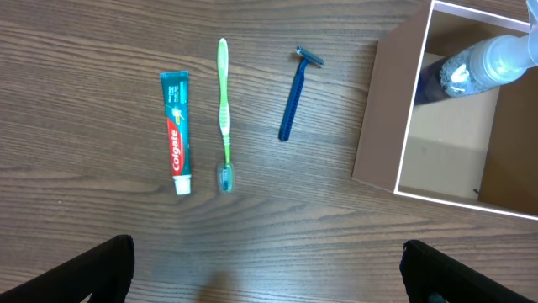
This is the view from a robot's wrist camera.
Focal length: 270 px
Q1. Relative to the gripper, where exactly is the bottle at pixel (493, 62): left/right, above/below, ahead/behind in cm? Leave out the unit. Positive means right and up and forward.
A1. [19.3, 3.9, 17.2]

